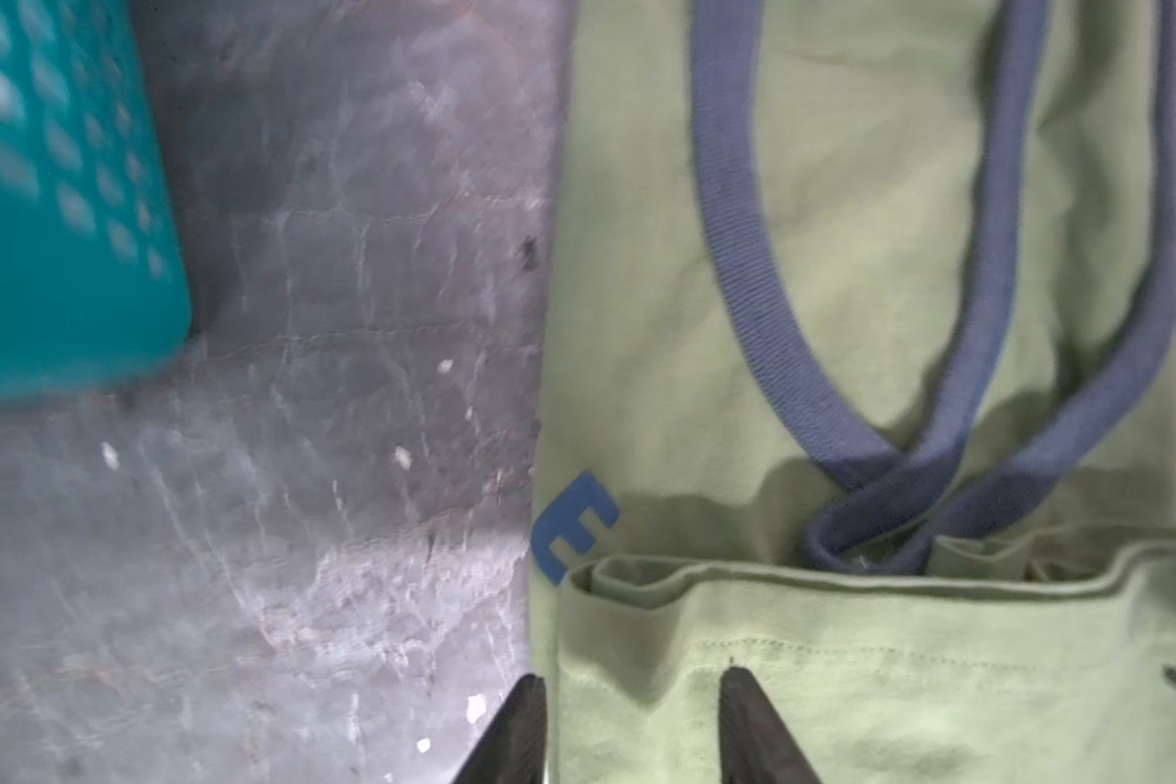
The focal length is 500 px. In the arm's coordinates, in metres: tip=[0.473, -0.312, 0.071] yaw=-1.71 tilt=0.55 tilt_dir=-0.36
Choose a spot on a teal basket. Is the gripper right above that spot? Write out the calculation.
Teal basket: at (53, 273)
Where the gripper would land: (615, 663)
Offset right in the picture ≈ -0.108 m
Offset up in the picture ≈ 0.078 m
Picture right, in the arm's axes = (cos(yaw), sin(yaw)) = (cos(-1.71), sin(-1.71)) = (-0.139, -0.990)
Picture up, in the arm's axes = (-sin(yaw), cos(yaw)) = (0.990, -0.139)
Move = offset right · picture right + offset up · picture up = -0.108 · (-0.139, -0.990) + 0.078 · (0.990, -0.139) = (0.092, 0.096) m
Goal = tip + move = (0.473, -0.312) + (0.092, 0.096) = (0.565, -0.216) m
Distance to move = √(0.092² + 0.096²) = 0.133 m
Lined up (within 0.02 m)? 0.133 ≥ 0.02, so no
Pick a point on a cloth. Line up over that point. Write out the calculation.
Cloth: at (1007, 748)
Where the gripper would land: (615, 663)
Offset right in the picture ≈ 0.102 m
Offset up in the picture ≈ -0.025 m
Picture right, in the arm's axes = (cos(yaw), sin(yaw)) = (cos(-1.71), sin(-1.71)) = (-0.139, -0.990)
Picture up, in the arm's axes = (-sin(yaw), cos(yaw)) = (0.990, -0.139)
Move = offset right · picture right + offset up · picture up = 0.102 · (-0.139, -0.990) + (-0.025) · (0.990, -0.139) = (-0.039, -0.098) m
Goal = tip + move = (0.473, -0.312) + (-0.039, -0.098) = (0.434, -0.410) m
Distance to move = √((-0.039)² + (-0.098)²) = 0.105 m
Lined up before the move (within 0.02 m)? 0.105 ≥ 0.02, so no
